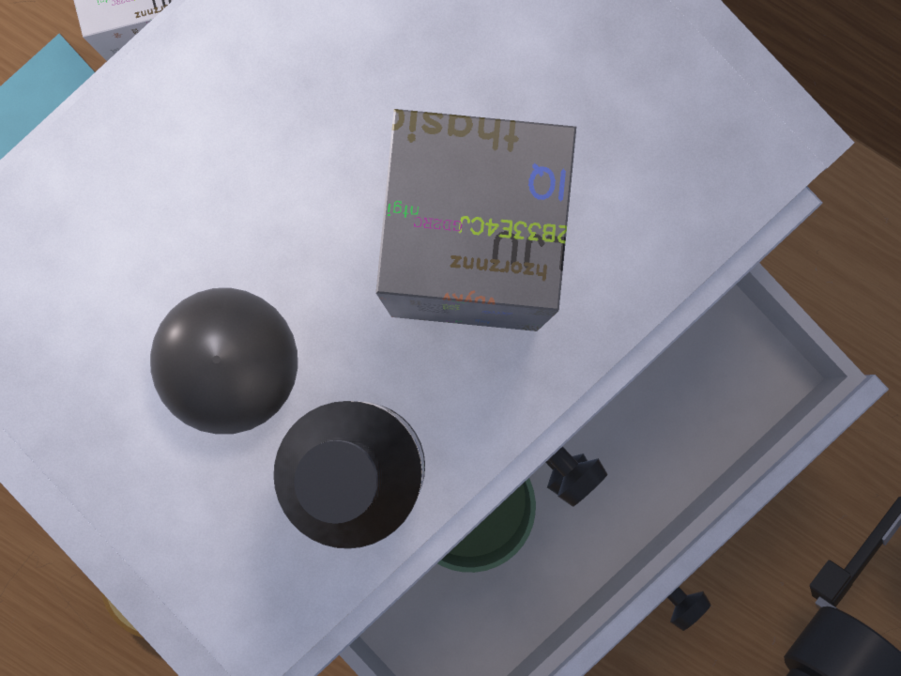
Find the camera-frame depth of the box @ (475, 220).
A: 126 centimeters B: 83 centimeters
B
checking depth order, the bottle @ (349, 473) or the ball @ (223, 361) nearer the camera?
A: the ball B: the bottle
B
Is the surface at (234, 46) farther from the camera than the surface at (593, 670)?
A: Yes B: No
B
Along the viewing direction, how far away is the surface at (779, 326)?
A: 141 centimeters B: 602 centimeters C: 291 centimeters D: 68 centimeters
A
